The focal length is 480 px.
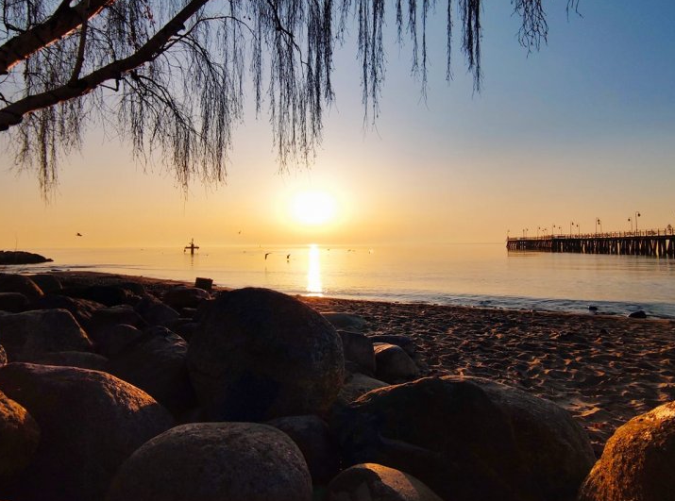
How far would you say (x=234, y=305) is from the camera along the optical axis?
3.54 m

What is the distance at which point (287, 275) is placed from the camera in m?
45.0

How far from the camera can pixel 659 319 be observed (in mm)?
14330

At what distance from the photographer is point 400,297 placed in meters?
23.1

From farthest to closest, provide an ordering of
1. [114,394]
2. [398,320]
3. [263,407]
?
[398,320]
[263,407]
[114,394]

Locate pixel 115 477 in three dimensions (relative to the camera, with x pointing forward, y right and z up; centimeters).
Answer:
(216, -98, -100)

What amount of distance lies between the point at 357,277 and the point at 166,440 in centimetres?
3763

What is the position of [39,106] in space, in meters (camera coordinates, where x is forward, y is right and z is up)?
(3.50, -2.21, 1.07)

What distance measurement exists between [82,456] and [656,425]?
2751mm

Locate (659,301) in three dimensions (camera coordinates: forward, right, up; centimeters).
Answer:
(2001, 1344, -212)

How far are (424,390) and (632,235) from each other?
86.6m

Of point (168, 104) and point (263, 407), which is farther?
point (168, 104)

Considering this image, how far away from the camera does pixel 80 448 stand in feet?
8.07

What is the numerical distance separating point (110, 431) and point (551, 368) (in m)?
6.70

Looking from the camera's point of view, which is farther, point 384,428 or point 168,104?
point 168,104

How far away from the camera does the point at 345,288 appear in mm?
29782

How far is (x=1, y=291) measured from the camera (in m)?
7.15

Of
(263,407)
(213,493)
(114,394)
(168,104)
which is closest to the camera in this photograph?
(213,493)

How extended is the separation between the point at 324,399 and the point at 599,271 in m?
42.9

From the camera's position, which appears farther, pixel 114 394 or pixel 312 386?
pixel 312 386

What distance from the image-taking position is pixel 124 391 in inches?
109

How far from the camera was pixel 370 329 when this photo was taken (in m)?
10.2

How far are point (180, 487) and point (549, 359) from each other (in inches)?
295
